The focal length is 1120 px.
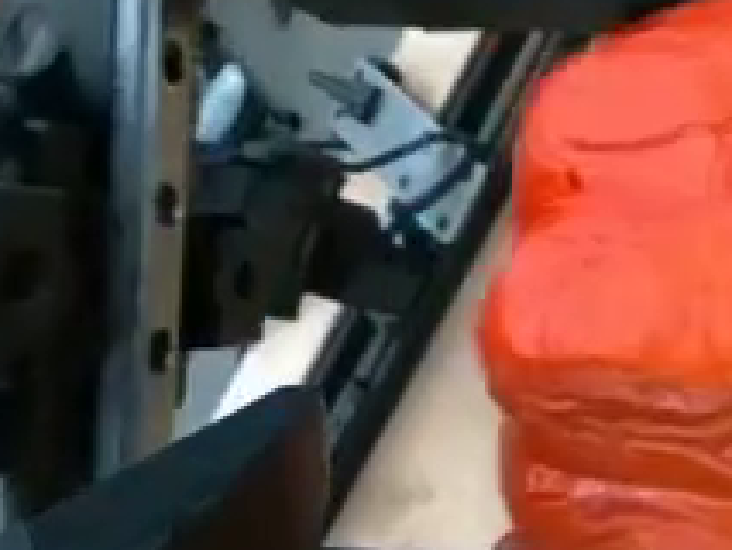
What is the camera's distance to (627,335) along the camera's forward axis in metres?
0.101

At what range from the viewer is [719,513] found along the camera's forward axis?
0.337 ft

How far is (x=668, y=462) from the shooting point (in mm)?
103

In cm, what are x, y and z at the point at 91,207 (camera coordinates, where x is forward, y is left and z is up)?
(15.6, 3.5, 0.9)

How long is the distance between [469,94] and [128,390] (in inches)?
19.78

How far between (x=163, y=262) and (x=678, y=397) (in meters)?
0.084

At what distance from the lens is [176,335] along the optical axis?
16.4 centimetres

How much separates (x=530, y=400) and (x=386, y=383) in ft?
1.772

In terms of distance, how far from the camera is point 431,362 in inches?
25.18

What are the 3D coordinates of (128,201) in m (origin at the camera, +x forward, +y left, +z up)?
(0.158, 0.031, 0.010)

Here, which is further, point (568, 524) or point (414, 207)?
point (414, 207)

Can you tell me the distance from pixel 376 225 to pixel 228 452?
1.749 feet

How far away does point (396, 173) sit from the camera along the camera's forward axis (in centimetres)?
65.9

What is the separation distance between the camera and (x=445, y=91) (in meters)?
0.674

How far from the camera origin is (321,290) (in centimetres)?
61.6

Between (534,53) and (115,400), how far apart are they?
18.93 inches

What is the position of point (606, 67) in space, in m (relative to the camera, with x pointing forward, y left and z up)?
(0.113, -0.025, 0.022)

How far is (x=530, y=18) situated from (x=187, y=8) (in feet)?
0.164

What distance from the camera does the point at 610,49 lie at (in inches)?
4.53
